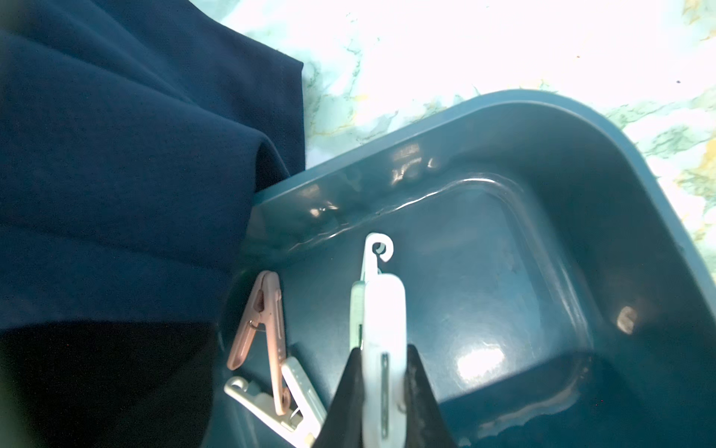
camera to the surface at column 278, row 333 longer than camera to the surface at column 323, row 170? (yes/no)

yes

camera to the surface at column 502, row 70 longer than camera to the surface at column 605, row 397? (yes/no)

yes

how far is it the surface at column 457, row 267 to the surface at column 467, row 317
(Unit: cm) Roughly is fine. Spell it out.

three centimetres

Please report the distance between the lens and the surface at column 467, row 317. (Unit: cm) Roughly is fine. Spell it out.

fifteen centimetres

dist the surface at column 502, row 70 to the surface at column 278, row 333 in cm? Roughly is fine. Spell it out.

twenty-two centimetres

